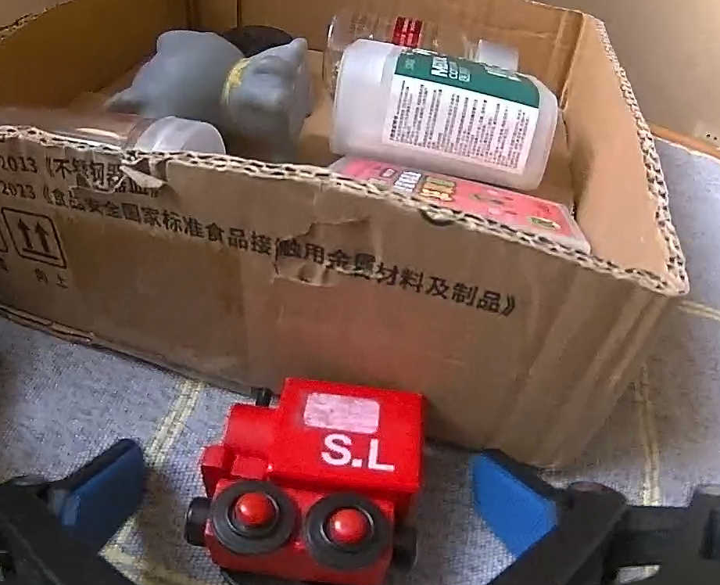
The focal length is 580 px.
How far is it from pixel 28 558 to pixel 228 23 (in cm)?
35.2

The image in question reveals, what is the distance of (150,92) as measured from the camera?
0.20m

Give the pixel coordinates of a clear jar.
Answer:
[96, 132]

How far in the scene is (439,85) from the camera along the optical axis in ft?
0.67

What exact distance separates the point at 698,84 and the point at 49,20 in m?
1.08

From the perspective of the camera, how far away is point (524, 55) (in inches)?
12.41

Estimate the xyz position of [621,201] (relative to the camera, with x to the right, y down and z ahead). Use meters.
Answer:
(0.082, -0.029, 0.167)

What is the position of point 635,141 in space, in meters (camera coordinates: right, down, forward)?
(0.088, -0.048, 0.166)

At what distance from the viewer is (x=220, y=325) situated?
152 millimetres

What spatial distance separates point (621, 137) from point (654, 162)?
0.03 meters

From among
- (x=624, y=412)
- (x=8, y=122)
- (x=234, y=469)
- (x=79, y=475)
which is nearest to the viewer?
(x=79, y=475)

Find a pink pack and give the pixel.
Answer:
(455,194)

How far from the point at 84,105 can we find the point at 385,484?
0.774ft

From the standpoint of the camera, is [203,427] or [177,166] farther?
[203,427]

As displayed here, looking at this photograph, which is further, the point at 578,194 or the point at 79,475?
the point at 578,194

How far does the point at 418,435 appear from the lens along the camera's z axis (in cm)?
13.9

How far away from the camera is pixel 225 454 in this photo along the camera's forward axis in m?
0.14

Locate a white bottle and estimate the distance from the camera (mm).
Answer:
(441, 116), 208 mm

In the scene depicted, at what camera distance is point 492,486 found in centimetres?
13.0

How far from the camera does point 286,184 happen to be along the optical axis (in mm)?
116

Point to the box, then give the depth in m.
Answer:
[409, 281], 0.125 m
